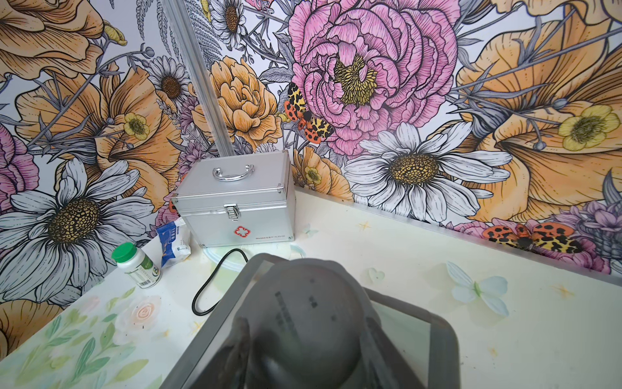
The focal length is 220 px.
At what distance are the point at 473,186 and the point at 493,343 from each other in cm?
27.7

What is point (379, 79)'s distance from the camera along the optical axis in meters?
0.45

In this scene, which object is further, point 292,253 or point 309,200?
point 309,200

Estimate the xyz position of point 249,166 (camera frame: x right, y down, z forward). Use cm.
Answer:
(-13.3, -8.2, 51.7)

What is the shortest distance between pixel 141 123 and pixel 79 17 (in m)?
0.20

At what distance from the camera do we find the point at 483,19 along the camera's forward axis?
33.0 centimetres

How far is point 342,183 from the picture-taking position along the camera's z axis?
2.150ft

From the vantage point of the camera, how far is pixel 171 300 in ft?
1.57

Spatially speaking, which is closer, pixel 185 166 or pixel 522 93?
pixel 522 93

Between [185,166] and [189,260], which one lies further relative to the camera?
[185,166]

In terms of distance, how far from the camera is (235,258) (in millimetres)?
537

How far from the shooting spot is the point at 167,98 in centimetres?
59.4

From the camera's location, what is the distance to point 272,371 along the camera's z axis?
0.09 metres

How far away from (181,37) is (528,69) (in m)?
0.76

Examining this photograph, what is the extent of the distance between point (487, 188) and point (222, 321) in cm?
54.6

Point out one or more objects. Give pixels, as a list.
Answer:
- grey domed knob [303, 296]

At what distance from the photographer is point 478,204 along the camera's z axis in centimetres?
48.7

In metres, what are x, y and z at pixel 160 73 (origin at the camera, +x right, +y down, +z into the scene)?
(-0.377, -0.315, 0.568)
